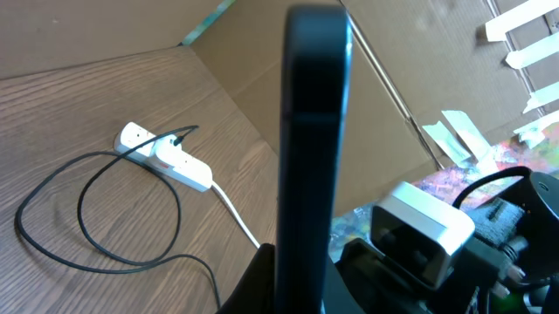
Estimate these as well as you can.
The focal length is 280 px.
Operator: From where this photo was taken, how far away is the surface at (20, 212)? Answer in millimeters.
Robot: Somewhere near 346 millimeters.
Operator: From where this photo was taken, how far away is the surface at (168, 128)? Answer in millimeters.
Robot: Somewhere near 638 millimeters.
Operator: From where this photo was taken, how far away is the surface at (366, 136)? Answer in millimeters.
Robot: Somewhere near 946 millimeters.
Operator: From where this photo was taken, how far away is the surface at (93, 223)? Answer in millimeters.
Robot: Somewhere near 411 millimeters.
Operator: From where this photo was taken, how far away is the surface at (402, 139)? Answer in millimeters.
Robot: Somewhere near 930 millimeters.
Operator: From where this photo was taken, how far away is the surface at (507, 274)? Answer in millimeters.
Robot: Somewhere near 184 millimeters.
